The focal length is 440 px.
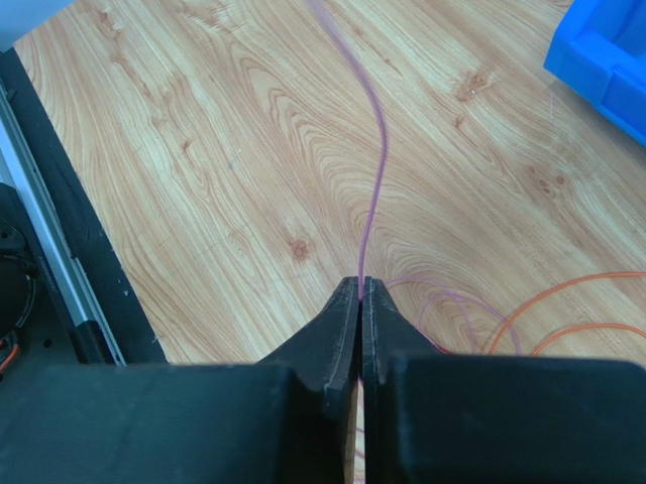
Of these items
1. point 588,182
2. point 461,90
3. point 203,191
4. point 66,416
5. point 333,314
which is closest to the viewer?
point 66,416

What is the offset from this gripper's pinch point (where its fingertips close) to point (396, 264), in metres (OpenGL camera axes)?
(0.036, 0.002, -0.131)

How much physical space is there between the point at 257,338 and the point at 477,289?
0.14 meters

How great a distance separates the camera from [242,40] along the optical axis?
0.37 m

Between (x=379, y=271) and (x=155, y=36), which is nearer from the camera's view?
(x=379, y=271)

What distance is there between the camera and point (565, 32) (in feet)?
0.76

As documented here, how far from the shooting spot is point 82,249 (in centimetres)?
35.7

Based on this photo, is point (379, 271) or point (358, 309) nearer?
point (358, 309)

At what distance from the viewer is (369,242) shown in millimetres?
289

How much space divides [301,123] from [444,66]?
11.4cm

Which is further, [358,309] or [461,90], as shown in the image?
[461,90]

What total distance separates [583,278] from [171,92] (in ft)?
1.12

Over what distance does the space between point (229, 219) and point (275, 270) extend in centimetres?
5.4

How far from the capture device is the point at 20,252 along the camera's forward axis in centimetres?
34.1

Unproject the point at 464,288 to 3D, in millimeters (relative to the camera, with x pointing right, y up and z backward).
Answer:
(89, -29, -265)

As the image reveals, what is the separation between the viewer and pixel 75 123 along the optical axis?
387mm

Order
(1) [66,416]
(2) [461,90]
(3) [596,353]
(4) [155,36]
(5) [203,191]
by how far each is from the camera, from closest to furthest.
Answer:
(1) [66,416] → (3) [596,353] → (2) [461,90] → (5) [203,191] → (4) [155,36]

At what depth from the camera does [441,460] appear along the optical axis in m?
0.03

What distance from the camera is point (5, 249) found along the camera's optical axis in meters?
0.34

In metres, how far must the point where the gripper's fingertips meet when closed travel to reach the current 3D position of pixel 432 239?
0.14

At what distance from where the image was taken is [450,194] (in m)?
0.28

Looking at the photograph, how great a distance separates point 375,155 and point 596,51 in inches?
5.73

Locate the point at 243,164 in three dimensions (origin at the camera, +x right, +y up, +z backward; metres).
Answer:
(-0.058, 0.058, -0.332)

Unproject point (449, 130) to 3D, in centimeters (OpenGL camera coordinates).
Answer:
(8.9, 7.8, -29.7)

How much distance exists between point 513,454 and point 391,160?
284 millimetres

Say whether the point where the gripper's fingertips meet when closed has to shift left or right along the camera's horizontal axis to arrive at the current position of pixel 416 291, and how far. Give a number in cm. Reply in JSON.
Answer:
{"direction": "right", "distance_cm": 4.7}

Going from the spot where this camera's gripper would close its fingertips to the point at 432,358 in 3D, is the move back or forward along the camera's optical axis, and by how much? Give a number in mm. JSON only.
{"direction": "back", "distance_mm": 115}
